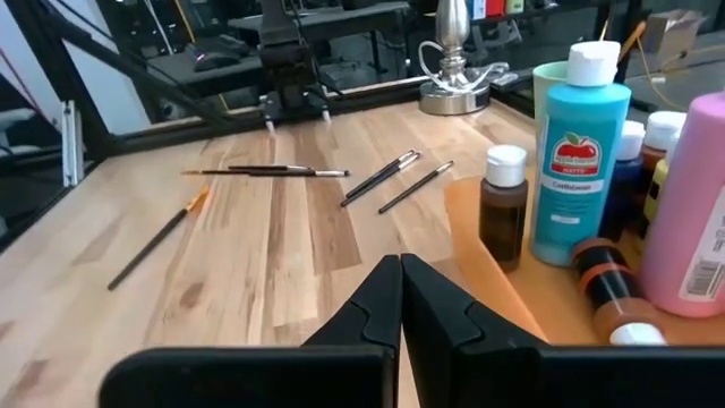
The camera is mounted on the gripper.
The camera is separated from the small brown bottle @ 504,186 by 25.9 cm.
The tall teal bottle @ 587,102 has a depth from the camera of 22.4 cm.
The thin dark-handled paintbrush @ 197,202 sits 47.5 cm from the camera.
